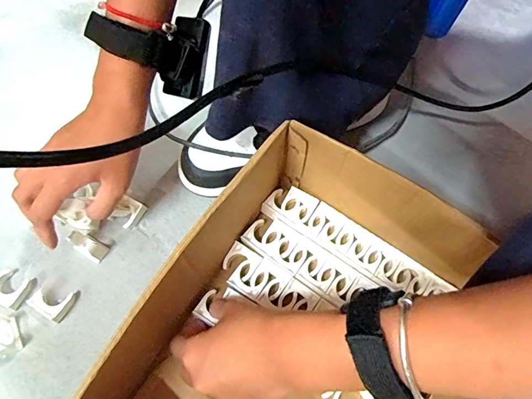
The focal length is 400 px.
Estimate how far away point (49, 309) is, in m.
0.38
